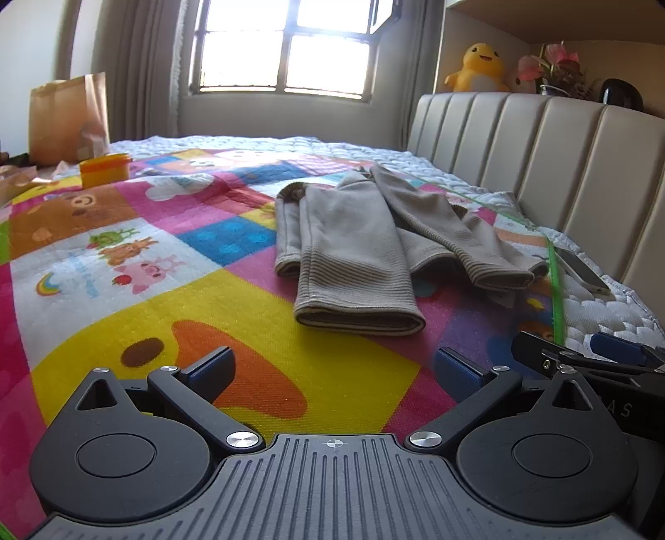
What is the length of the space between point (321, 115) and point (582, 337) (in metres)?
2.232

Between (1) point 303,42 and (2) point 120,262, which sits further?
(1) point 303,42

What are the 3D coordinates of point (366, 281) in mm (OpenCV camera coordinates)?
(27, 5, 258)

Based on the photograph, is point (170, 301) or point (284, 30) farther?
point (284, 30)

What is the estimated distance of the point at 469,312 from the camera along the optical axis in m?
0.253

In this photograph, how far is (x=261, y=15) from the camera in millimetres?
1702

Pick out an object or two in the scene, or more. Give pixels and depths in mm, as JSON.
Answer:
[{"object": "play mat", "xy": [103, 232], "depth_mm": 301}]

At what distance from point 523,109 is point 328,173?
565 mm

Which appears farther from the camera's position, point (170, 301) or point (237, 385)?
point (170, 301)

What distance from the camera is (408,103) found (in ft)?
6.419

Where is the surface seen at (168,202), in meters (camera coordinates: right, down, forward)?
(-0.245, -0.107, 0.403)

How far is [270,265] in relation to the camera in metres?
0.288

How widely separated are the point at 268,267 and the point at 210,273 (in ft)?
0.176

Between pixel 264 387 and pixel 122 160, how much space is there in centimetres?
59.9

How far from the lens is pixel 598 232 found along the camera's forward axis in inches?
16.80

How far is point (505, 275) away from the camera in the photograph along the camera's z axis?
26.9 cm

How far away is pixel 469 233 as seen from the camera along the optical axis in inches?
15.08

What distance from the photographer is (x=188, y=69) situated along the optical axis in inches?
69.22
